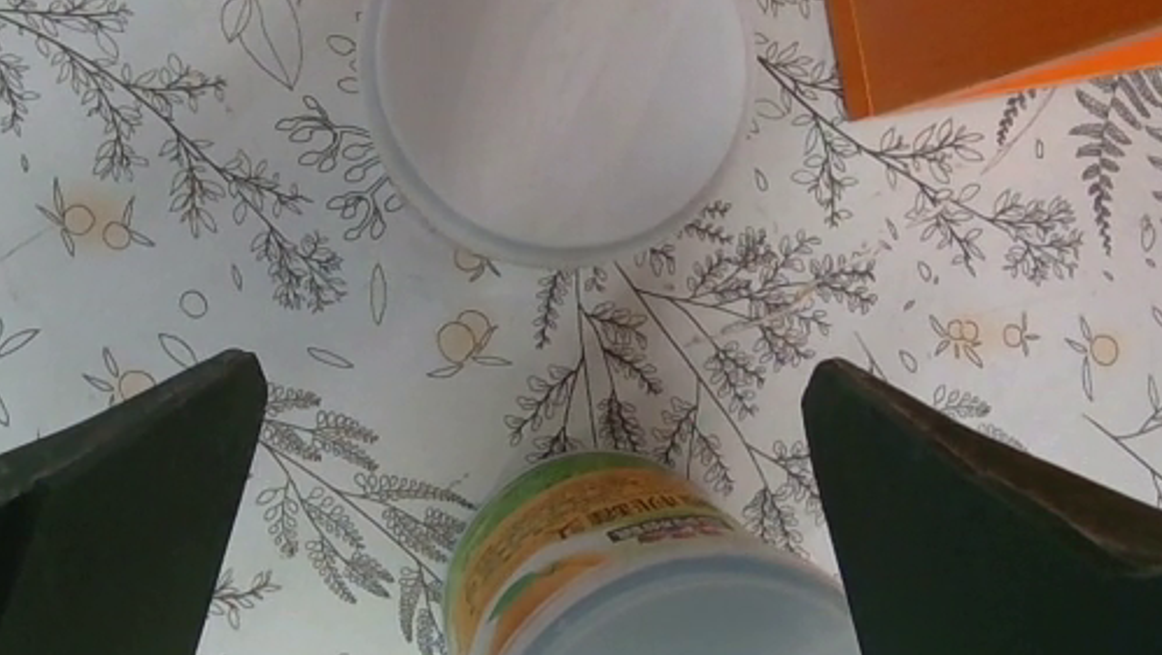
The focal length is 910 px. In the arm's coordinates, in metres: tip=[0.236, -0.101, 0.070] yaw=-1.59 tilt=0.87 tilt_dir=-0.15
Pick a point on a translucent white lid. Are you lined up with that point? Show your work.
Translucent white lid: pixel (553, 47)
Where the gripper would land if lowered straight down: (484, 344)
Gap right in the picture ≈ 0.004 m
Gap up in the picture ≈ 0.053 m
Picture right, in the arm's axes = (cos(yaw), sin(yaw)) = (cos(-1.59), sin(-1.59)) = (-0.019, -1.000)
Picture up, in the arm's axes = (-sin(yaw), cos(yaw)) = (1.000, -0.019)
Move = gap right · picture right + gap up · picture up = 0.004 · (-0.019, -1.000) + 0.053 · (1.000, -0.019) = (0.053, -0.005) m
New position = tip + move = (0.236, -0.101) + (0.053, -0.005) = (0.289, -0.106) m
Distance to move = √(0.053² + (-0.005)²) = 0.053 m
Lined up (within 0.02 m)? 0.053 ≥ 0.02, so no
